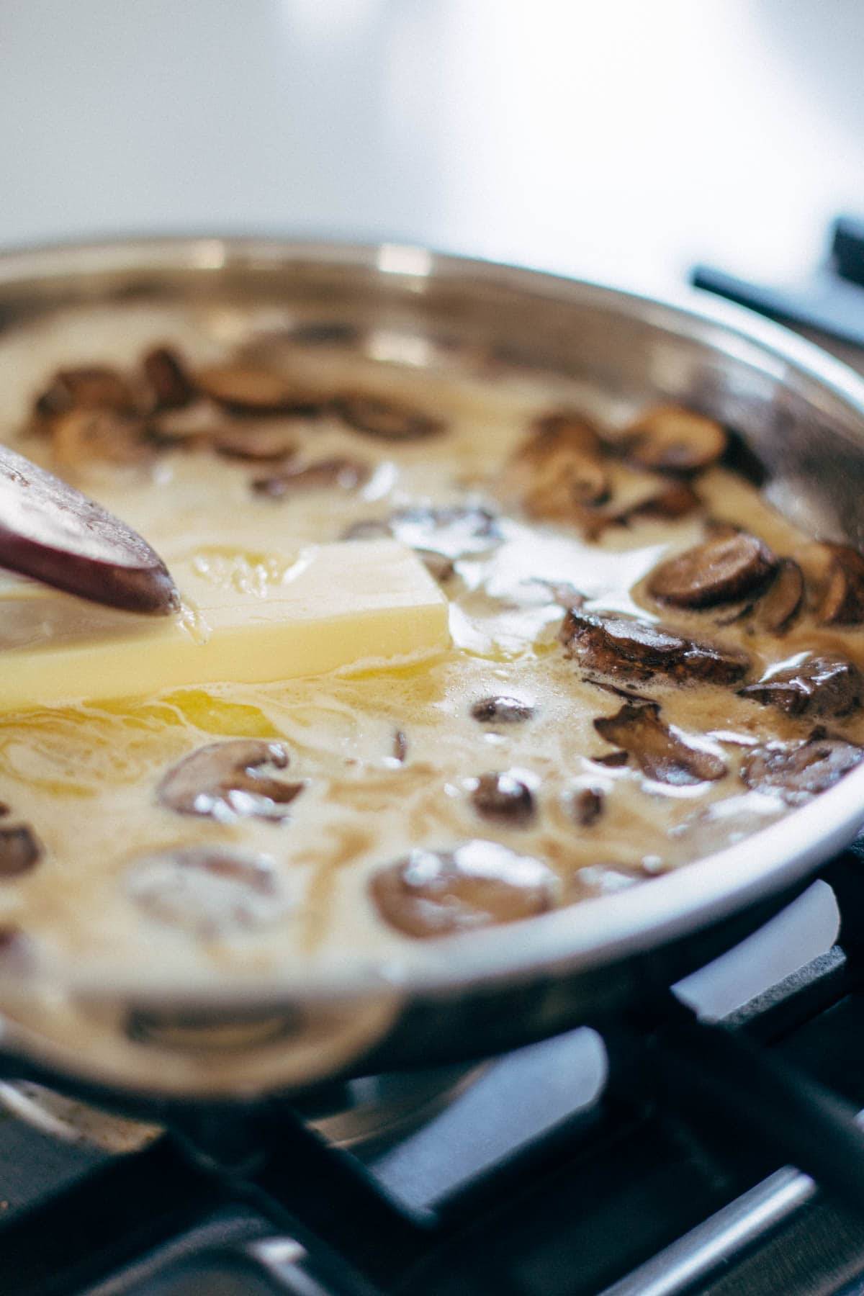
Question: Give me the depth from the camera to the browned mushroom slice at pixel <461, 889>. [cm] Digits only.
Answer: 37.4

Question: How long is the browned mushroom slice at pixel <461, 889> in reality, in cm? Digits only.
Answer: 3.6

